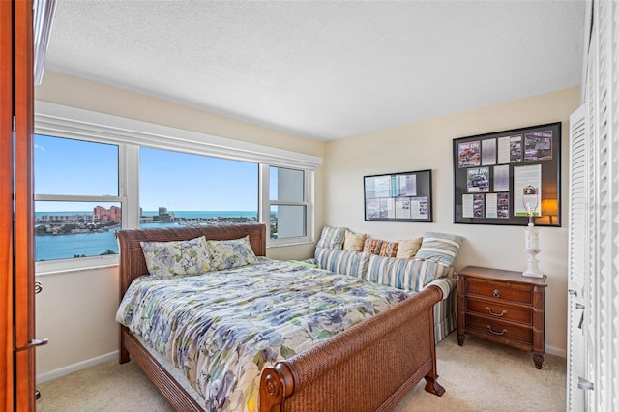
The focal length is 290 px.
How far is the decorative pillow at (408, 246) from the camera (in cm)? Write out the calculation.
Endpoints: (397, 247), (420, 247)
Physical span ≈ 27.1 cm
Apparent span = 420 − 397 = 23 px
Depth = focal length × physical span ÷ apparent span = 290 × 27.1 ÷ 23 = 341.7 cm
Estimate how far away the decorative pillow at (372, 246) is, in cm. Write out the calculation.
Endpoints: (363, 243), (381, 247)
Physical span ≈ 23.9 cm
Apparent span = √((381 − 363)² + (247 − 243)²) = 18 px
Depth = focal length × physical span ÷ apparent span = 290 × 23.9 ÷ 18 = 385.1 cm
